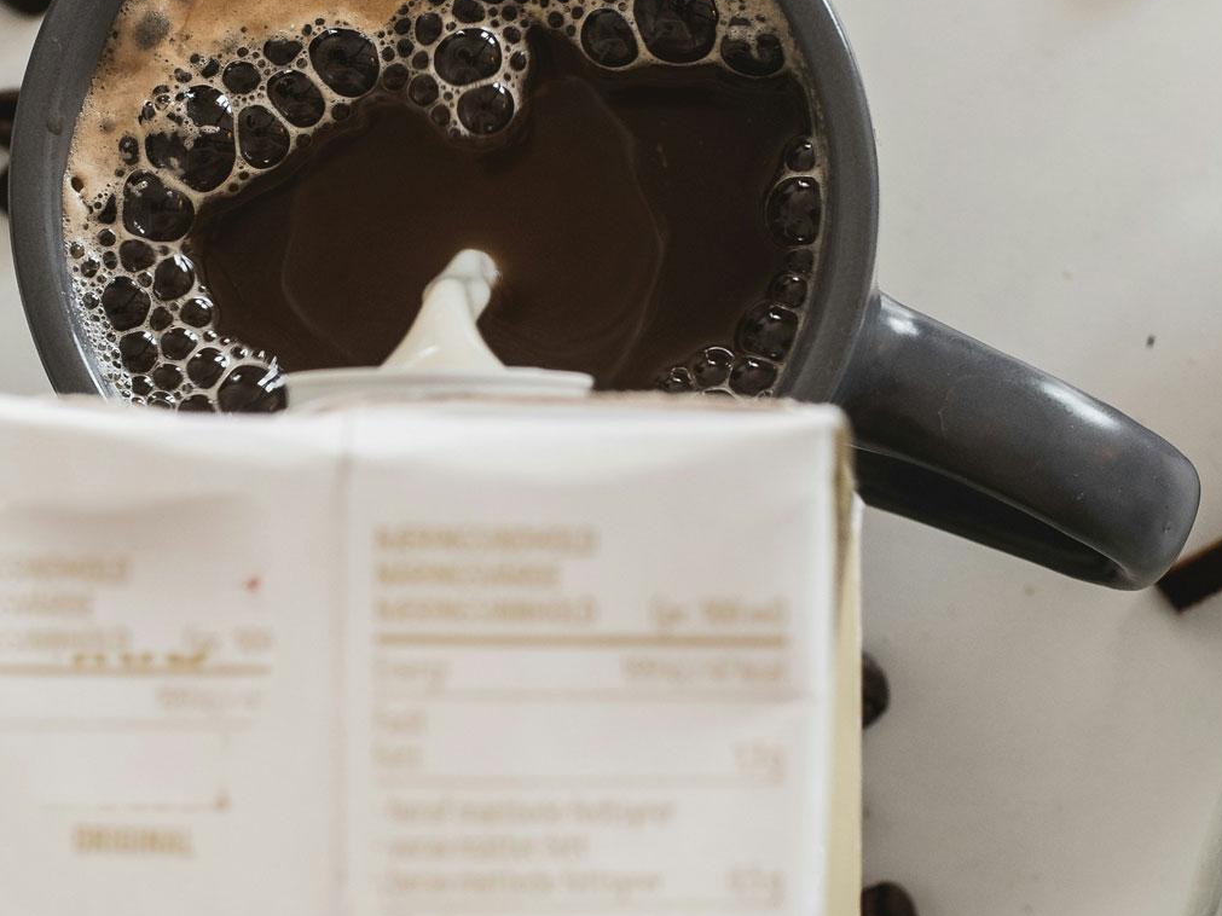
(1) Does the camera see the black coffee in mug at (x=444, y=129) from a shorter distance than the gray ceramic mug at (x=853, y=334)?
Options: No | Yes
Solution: No
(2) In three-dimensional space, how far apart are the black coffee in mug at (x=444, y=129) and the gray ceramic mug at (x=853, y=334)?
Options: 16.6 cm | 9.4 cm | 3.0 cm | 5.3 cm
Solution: 5.3 cm
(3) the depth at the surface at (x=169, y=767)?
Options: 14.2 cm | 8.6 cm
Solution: 14.2 cm
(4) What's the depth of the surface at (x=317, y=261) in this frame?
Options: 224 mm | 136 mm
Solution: 224 mm
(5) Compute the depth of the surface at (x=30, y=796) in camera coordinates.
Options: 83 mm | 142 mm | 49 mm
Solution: 142 mm
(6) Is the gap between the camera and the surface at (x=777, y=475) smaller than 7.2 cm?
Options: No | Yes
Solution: No
